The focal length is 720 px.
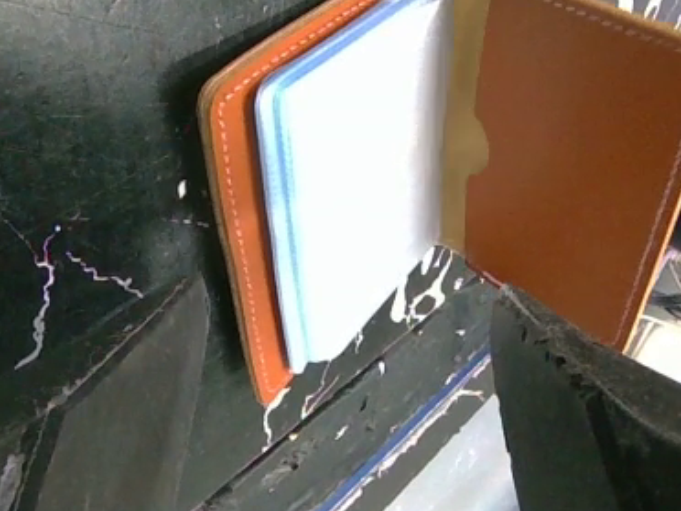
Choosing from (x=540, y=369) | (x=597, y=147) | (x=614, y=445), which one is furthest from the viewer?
(x=597, y=147)

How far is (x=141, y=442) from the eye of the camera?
10.8 cm

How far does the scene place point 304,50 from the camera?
14.8cm

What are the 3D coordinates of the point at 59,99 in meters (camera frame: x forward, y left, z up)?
(0.117, 0.046, 0.026)

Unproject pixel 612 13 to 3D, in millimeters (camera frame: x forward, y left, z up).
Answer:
(151, -59, 52)

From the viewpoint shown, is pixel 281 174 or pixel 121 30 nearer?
pixel 121 30

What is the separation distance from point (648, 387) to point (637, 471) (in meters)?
0.022

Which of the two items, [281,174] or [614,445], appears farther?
[281,174]

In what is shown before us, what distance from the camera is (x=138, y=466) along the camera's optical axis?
10.6 cm

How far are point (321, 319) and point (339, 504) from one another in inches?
5.76

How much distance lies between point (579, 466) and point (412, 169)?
0.390 ft

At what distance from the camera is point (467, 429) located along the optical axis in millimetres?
433

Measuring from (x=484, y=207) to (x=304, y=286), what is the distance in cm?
6.3

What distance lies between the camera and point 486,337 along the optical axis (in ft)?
1.235

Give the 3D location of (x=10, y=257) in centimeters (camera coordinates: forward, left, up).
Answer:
(12.5, 5.7, 0.0)

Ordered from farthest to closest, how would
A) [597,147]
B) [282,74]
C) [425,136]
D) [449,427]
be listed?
[449,427]
[425,136]
[597,147]
[282,74]

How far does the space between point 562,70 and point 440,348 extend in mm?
185

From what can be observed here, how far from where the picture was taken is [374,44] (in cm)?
15.6

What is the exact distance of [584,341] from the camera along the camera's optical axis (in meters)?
0.108

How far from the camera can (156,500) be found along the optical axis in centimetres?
11.6

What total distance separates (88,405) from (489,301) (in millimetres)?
286

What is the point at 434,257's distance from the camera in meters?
0.271

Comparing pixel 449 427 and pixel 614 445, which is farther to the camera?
pixel 449 427
